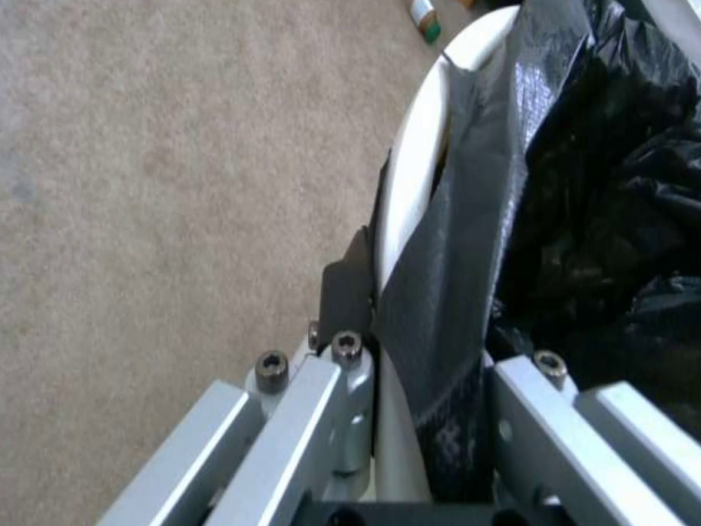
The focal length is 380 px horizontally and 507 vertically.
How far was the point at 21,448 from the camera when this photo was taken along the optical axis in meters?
0.34

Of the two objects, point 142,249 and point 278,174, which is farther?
point 278,174

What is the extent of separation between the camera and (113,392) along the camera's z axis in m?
0.38

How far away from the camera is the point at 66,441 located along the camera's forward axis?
0.35 metres

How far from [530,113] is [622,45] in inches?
2.69

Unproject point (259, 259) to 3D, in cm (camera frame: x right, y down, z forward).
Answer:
(-12.5, -0.4, 52.1)

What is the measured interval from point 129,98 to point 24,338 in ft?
0.86

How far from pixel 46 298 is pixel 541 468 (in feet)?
1.53

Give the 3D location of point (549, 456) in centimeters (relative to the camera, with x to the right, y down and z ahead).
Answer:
(3.7, 2.7, 7.0)

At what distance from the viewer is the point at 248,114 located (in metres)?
0.60

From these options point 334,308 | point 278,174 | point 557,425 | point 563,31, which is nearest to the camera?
point 557,425

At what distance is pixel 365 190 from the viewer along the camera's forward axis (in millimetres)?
674

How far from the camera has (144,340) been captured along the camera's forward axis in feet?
1.36

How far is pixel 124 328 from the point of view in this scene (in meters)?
0.41

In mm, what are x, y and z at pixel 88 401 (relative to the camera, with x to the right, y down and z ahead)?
(-261, 103, 371)

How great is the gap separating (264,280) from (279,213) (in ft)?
0.29

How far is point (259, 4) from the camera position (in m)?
0.70

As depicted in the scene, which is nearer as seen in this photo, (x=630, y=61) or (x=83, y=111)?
(x=630, y=61)

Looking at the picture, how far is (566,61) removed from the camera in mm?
138

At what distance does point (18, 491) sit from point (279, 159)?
42.6cm

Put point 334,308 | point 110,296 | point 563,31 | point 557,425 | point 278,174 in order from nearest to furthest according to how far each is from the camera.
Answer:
point 557,425
point 334,308
point 563,31
point 110,296
point 278,174

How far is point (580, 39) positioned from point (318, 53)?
65.8 cm

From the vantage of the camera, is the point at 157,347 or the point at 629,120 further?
the point at 157,347
